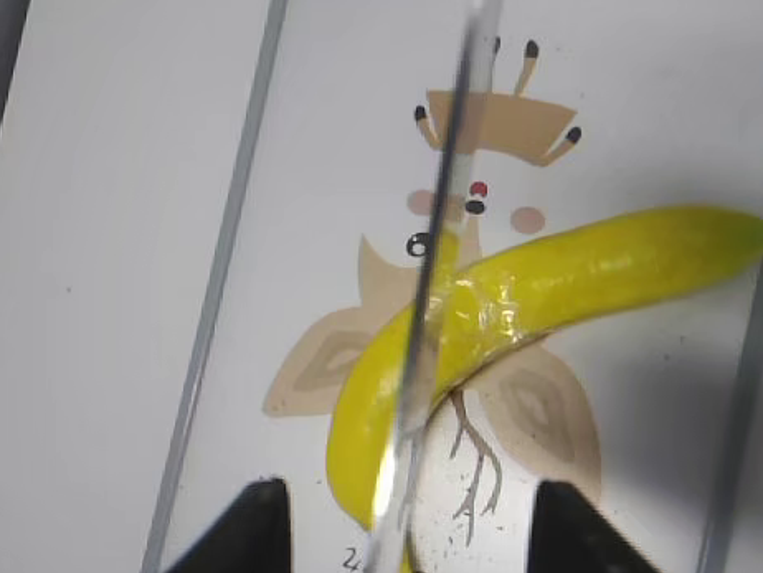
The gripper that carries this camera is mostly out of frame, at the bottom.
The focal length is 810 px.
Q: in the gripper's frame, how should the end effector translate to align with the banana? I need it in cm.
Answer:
8.0 cm to the right, then 0.1 cm up
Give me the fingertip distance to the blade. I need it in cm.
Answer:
about 18.6 cm
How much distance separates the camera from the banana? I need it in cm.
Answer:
about 26.7 cm
